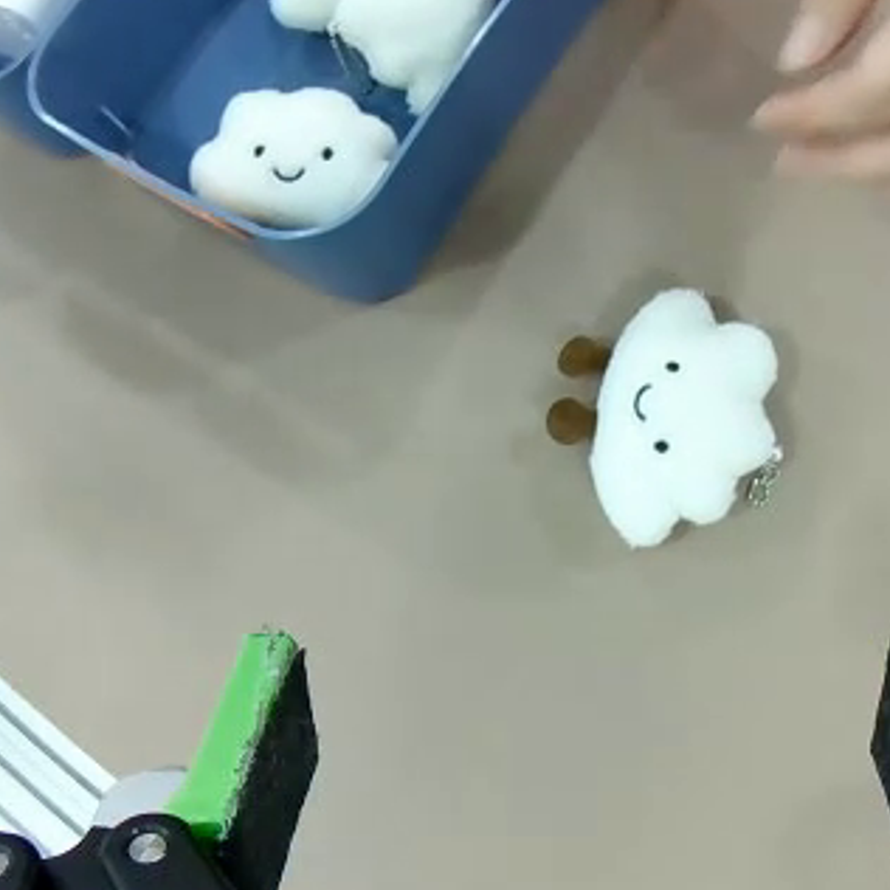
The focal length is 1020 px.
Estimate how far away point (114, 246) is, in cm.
49.1
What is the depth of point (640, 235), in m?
0.46
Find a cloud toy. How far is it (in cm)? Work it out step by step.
Pixel: (680, 412)
Edges: (590, 460), (778, 357)
Apparent size = sqrt((778 - 590)^2 + (460 - 357)^2) = 214 px
True size: about 8.6 cm
Distance from the camera = focal length * true size / apparent size = 1020 * 8.6 / 214 = 41.0 cm
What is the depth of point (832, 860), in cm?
38.3
